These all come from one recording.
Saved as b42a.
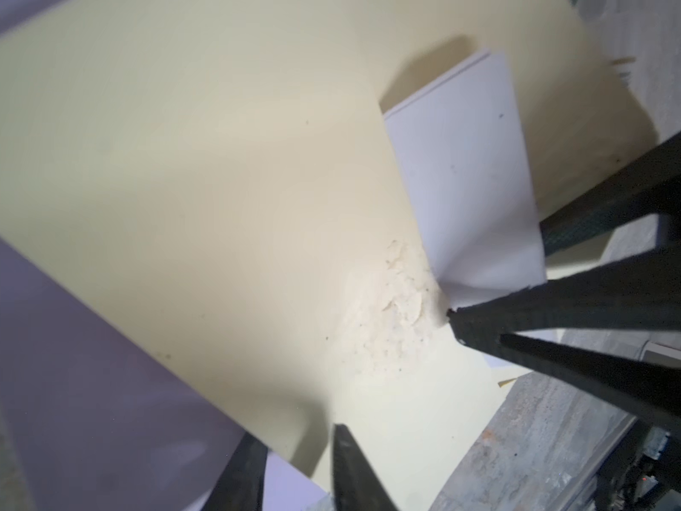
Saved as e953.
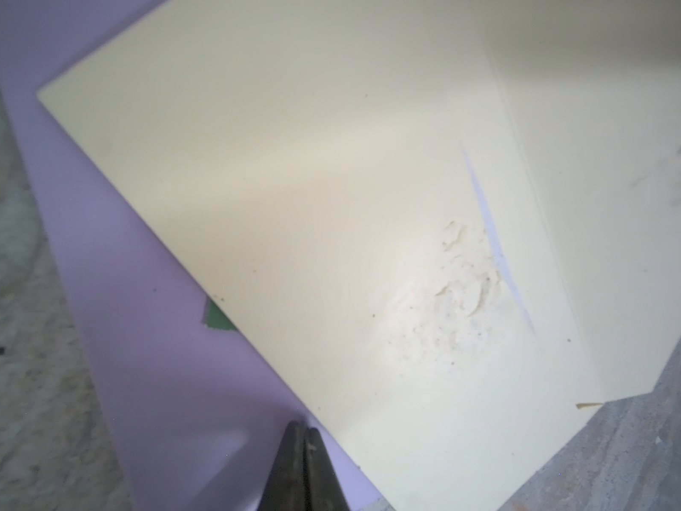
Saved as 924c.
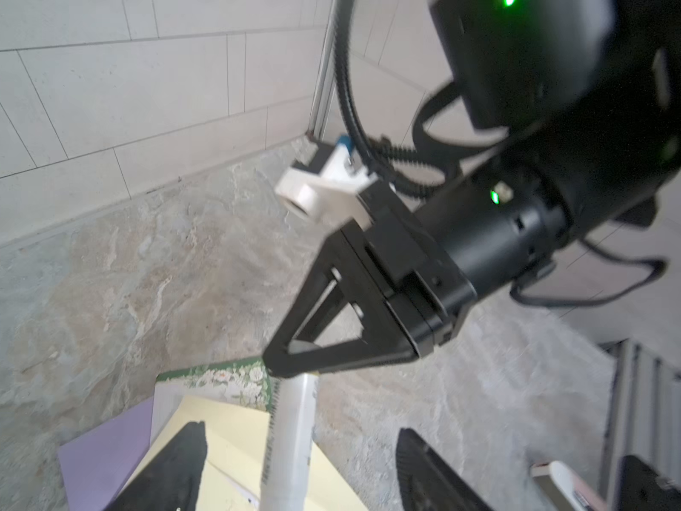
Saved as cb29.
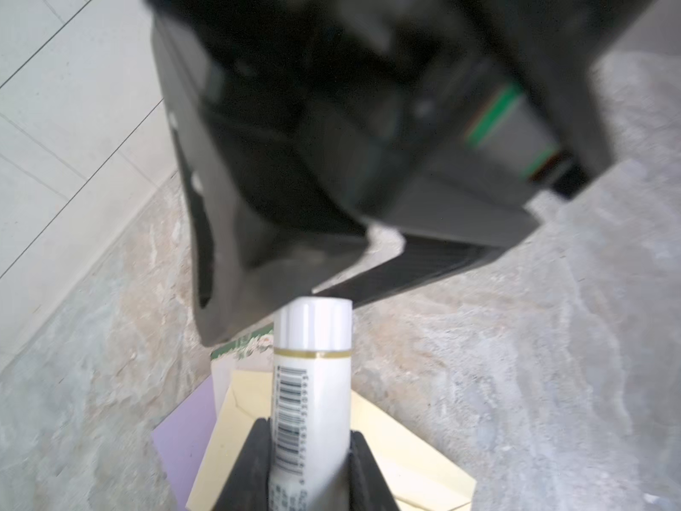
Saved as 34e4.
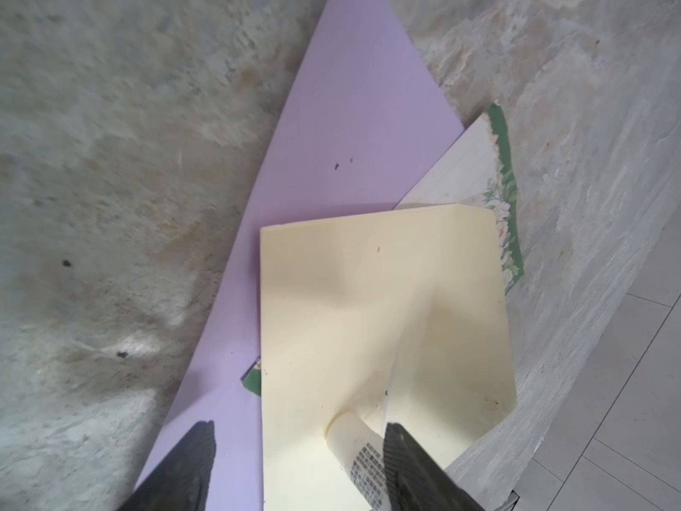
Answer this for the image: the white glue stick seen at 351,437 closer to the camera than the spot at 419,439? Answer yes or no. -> yes
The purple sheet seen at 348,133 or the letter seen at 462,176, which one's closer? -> Closer: the purple sheet
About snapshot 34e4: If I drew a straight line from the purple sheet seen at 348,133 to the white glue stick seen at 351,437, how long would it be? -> Roughly 5.3 in in a straight line.
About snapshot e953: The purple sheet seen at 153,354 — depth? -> Around 2.7 in.
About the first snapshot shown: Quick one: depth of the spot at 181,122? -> Close to 2.5 in.
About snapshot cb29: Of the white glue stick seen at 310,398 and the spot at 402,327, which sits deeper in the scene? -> The more distant is the spot at 402,327.
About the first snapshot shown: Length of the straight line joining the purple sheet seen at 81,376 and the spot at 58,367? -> Looks like 0.2 in.
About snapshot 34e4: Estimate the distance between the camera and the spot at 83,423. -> Approximately 3.1 in.
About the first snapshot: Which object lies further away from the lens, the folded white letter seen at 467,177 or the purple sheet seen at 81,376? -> The folded white letter sits farther back.
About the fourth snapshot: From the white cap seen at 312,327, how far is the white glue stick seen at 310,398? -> That's roughly 0.7 in.
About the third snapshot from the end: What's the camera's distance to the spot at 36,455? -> The depth is 8.6 in.
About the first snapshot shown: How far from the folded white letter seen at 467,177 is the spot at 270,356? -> Straight line: 3.5 in.
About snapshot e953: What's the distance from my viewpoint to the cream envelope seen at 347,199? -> About 3.4 in from the camera.
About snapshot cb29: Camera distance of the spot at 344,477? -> 2.9 in or so.
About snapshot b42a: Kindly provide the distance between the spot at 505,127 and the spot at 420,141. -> 1.1 in or so.
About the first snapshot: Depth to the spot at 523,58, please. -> Its depth is about 4.5 in.
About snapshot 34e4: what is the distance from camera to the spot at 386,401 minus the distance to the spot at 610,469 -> -14.1 in, approximately.
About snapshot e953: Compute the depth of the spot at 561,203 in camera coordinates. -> 4.9 in, roughly.
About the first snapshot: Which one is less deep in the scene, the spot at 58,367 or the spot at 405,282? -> Going with the spot at 58,367.
